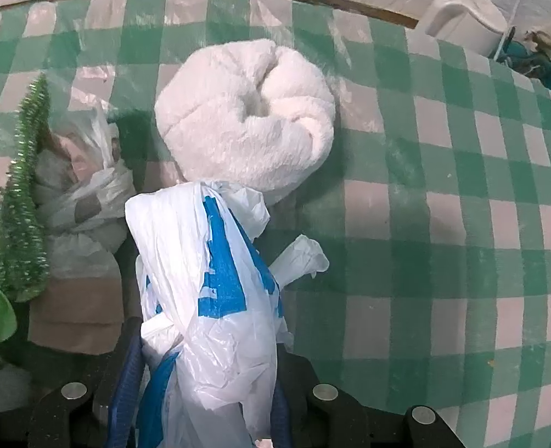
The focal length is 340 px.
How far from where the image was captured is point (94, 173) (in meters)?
0.139

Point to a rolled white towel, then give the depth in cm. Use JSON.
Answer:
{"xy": [247, 113], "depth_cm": 12.6}

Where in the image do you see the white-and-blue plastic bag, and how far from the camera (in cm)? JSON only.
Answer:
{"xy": [208, 322], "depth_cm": 8.1}

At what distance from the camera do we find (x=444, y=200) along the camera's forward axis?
208 millimetres

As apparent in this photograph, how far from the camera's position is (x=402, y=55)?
0.215 metres

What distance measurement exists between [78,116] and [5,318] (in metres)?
0.132

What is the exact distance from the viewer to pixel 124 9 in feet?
0.620

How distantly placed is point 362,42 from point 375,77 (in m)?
0.028

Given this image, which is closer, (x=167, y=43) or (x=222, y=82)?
(x=222, y=82)

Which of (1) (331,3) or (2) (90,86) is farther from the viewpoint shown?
(1) (331,3)

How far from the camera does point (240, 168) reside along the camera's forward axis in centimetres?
12.7

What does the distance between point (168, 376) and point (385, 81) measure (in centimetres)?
22.0

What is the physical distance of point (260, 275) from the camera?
0.090 metres

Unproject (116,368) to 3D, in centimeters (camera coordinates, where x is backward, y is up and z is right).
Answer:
(-7.6, -3.8, -4.1)

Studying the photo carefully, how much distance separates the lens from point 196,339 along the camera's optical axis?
8.2cm

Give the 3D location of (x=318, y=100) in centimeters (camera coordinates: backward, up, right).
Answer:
(-15.1, 5.7, 2.2)

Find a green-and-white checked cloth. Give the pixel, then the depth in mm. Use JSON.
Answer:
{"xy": [461, 217], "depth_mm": 207}

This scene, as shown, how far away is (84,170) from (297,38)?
0.160 metres

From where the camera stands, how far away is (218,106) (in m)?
0.120

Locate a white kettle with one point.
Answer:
[464, 22]

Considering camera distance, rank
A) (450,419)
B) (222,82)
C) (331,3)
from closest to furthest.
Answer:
(222,82) → (450,419) → (331,3)
